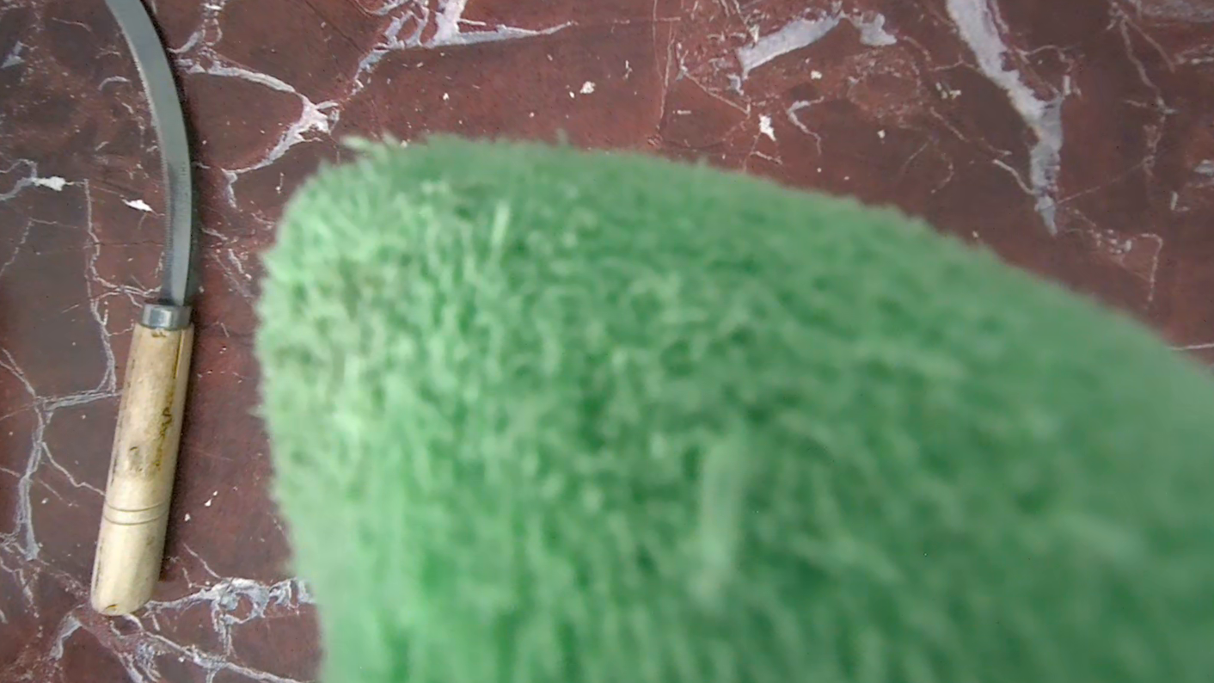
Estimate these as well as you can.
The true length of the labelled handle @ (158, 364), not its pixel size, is 5.0 inches.
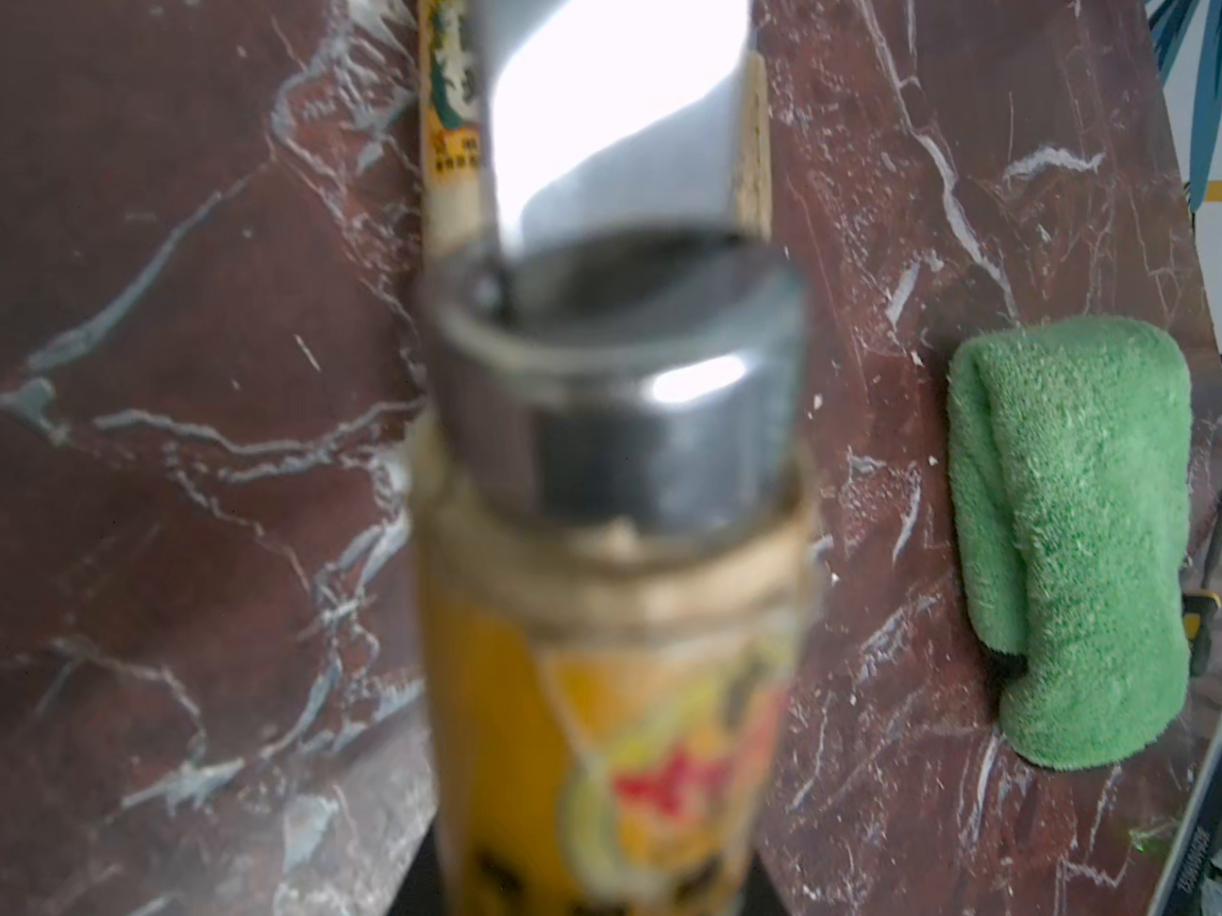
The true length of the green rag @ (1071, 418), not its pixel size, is 6.5 inches.
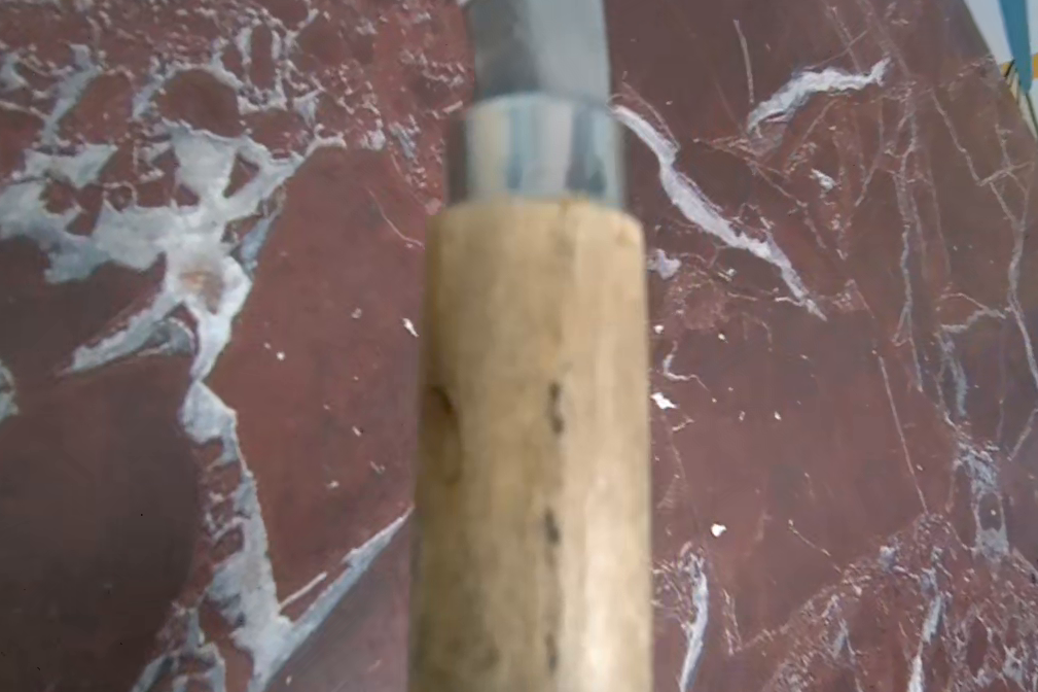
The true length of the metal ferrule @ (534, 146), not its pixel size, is 0.6 inches.
